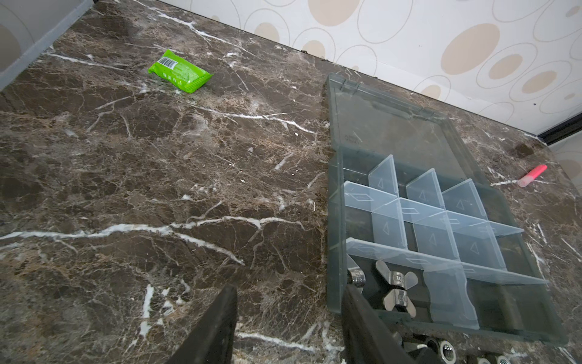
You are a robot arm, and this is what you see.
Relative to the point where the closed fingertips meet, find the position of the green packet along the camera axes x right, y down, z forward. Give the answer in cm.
(-15.8, -20.1, 20.3)
